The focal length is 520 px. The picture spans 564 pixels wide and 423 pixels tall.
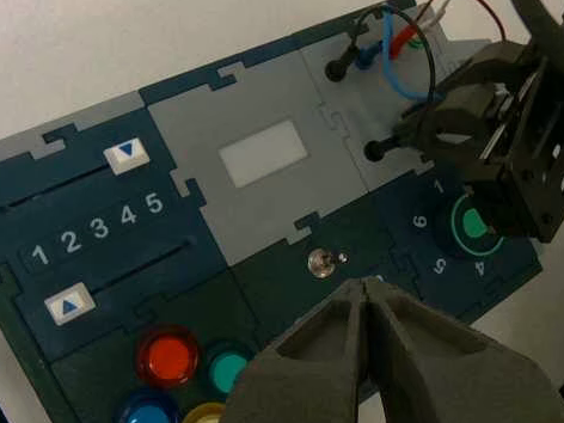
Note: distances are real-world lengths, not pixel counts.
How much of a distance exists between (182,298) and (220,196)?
60 mm

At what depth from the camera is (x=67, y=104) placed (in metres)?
0.364

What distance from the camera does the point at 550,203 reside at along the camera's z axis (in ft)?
0.701

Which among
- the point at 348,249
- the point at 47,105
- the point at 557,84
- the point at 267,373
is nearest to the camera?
the point at 267,373

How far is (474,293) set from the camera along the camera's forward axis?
33.9cm

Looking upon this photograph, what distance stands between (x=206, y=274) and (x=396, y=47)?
0.621 ft

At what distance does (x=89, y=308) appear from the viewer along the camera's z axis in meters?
0.269

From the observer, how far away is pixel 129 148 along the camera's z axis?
0.282 meters

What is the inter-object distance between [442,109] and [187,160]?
0.141 meters

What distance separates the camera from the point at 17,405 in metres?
0.334

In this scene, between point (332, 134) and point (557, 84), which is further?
point (332, 134)

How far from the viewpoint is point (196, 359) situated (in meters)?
0.281

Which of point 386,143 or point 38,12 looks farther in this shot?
point 38,12

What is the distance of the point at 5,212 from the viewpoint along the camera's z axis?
266mm

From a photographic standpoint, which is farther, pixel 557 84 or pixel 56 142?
pixel 56 142

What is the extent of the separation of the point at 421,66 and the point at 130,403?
273 mm

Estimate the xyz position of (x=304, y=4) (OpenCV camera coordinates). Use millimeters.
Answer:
(19, -171, 425)

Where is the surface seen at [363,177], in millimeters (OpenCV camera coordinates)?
(52, -22, 326)

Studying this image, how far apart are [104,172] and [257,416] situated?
0.762 ft

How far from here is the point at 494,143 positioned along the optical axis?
0.702 ft

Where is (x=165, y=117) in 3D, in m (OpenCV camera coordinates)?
(-0.064, -0.052, 0.295)

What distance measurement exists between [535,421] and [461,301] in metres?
0.282

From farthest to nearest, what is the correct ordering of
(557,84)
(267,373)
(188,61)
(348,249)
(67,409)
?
(188,61)
(348,249)
(67,409)
(557,84)
(267,373)
